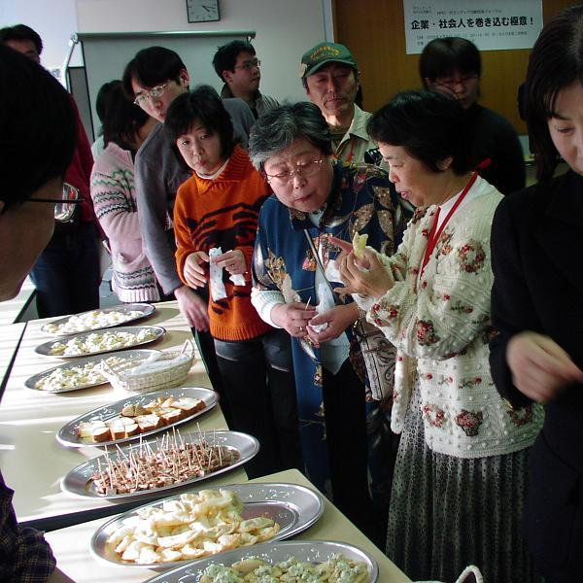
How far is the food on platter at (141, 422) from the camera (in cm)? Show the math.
Edges: (77, 436), (203, 399)
Actual size ~ 34.6 cm
Apparent size = sqrt((203 - 77)**2 + (436 - 399)**2) = 131 px
Focal length ~ 740 px
Depth = focal length * actual size / apparent size = 740 * 34.6 / 131 = 195.5 cm
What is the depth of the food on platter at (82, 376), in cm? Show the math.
Edges: (26, 383), (118, 364)
Actual size ~ 31.0 cm
Apparent size = sqrt((118 - 26)**2 + (383 - 364)**2) = 94 px
Depth = focal length * actual size / apparent size = 740 * 31.0 / 94 = 244.0 cm
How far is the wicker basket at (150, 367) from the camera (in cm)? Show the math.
Edges: (110, 383), (195, 358)
Actual size ~ 26.5 cm
Apparent size = sqrt((195 - 110)**2 + (383 - 358)**2) = 89 px
Depth = focal length * actual size / apparent size = 740 * 26.5 / 89 = 220.3 cm
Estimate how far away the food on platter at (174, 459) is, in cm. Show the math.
Edges: (93, 488), (233, 448)
Actual size ~ 32.9 cm
Apparent size = sqrt((233 - 93)**2 + (488 - 448)**2) = 146 px
Depth = focal length * actual size / apparent size = 740 * 32.9 / 146 = 166.8 cm
